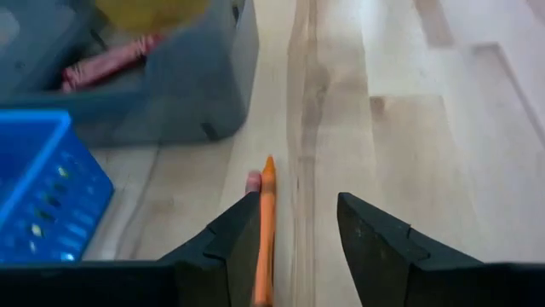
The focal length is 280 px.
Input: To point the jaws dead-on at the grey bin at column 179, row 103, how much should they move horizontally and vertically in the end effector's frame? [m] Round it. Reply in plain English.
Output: Move the gripper 0.06 meters left and 0.03 meters up.
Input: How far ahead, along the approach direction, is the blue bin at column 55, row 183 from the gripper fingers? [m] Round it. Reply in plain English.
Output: 0.02 meters or so.
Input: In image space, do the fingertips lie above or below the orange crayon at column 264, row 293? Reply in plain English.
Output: In the shot, the fingertips are above the orange crayon at column 264, row 293.
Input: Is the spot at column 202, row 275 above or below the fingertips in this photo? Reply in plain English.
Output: The spot at column 202, row 275 appears below the fingertips in the photo.
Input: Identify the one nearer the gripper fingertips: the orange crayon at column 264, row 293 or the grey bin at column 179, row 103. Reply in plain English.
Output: It's the orange crayon that's closer.
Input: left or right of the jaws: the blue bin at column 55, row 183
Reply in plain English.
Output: That's left.
